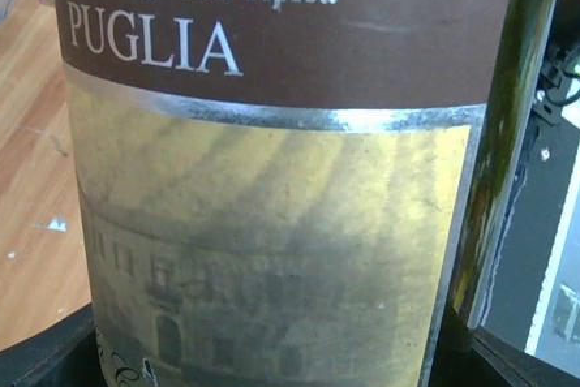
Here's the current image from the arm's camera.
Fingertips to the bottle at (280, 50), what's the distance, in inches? roughly 3.8 inches
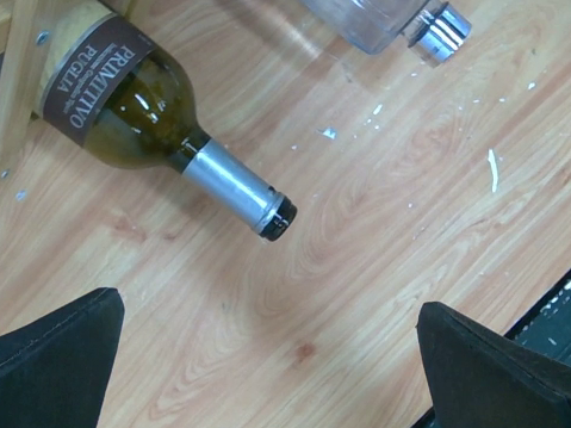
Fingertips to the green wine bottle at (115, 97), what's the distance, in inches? roughly 6.5 inches
